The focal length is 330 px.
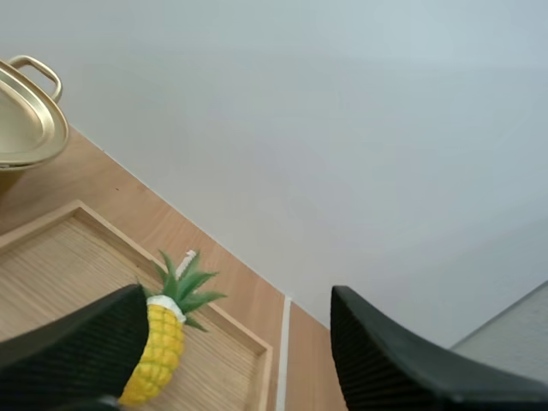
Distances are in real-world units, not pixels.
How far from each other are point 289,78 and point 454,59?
0.643ft

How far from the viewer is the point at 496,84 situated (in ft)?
1.306

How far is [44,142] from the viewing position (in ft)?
0.922

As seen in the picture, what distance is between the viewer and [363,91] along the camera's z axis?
1.345 feet

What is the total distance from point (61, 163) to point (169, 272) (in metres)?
0.216

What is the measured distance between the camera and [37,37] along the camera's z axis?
420mm

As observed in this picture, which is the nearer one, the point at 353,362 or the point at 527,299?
the point at 353,362

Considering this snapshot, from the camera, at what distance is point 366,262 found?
1.640ft

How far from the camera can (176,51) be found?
41.1cm

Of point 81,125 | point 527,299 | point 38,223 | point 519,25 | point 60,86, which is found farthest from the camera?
point 527,299

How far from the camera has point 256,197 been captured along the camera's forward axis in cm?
47.4

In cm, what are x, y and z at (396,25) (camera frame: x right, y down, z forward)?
(13.8, -21.2, 38.0)

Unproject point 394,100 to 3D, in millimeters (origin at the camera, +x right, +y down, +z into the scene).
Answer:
(147, -135, 412)

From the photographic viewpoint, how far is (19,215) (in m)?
0.299

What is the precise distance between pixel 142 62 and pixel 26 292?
30.5 cm

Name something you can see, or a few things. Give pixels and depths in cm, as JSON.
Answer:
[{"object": "tray", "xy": [60, 266], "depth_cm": 28.1}, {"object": "pineapple", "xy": [160, 342], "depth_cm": 22.6}]

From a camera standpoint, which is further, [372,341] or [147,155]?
[147,155]

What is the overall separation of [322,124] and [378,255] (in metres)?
0.213
